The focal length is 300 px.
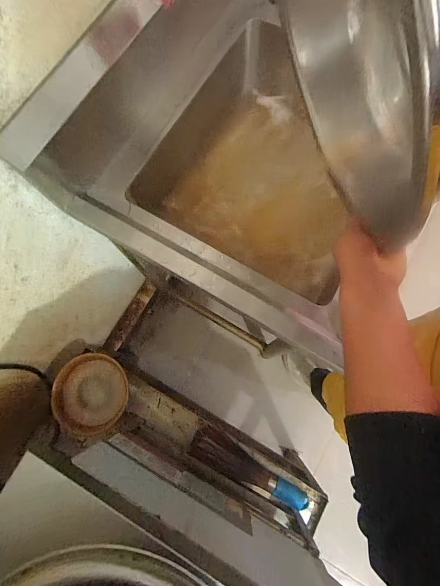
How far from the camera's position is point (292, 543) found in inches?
22.76

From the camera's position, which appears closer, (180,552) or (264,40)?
(180,552)

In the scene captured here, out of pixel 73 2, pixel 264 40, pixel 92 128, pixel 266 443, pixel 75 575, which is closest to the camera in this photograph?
pixel 75 575

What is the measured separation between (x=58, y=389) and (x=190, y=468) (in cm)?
38.3

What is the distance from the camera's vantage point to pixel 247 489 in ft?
2.40

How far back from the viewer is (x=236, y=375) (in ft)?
4.04

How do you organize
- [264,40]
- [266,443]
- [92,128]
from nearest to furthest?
1. [92,128]
2. [264,40]
3. [266,443]

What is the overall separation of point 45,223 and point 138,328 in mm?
715

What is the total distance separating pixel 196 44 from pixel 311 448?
1.23 m

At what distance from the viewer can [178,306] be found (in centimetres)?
127.0

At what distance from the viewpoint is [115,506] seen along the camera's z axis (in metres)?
0.42

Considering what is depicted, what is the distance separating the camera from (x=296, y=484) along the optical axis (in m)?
0.76

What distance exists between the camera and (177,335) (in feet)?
4.20

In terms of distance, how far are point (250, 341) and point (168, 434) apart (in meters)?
0.41

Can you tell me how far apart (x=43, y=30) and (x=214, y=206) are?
1.343 ft

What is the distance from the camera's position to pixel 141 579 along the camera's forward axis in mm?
380

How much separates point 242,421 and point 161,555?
75.7cm

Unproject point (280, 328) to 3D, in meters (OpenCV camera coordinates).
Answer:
(0.096, 0.056, 0.475)

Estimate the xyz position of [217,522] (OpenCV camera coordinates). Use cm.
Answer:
(-0.4, 38.9, 50.9)

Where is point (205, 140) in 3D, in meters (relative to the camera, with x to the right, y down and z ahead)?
(-0.036, -0.378, 0.745)

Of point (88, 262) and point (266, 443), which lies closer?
point (88, 262)

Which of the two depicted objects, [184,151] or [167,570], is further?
[184,151]

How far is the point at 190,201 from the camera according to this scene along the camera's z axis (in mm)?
704
